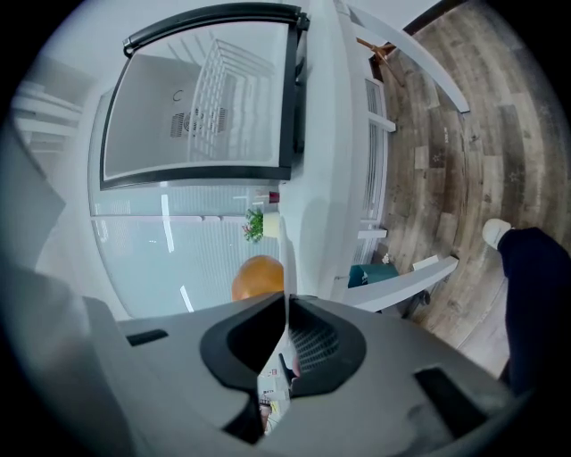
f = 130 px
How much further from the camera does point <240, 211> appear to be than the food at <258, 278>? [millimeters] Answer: 604 millimeters
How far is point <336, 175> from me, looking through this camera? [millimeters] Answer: 131 millimeters
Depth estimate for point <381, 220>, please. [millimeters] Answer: 866 millimeters
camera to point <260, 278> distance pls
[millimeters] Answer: 126 millimeters
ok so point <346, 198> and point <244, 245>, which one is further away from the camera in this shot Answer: Point <244, 245>
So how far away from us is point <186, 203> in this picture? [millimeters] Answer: 669 millimeters
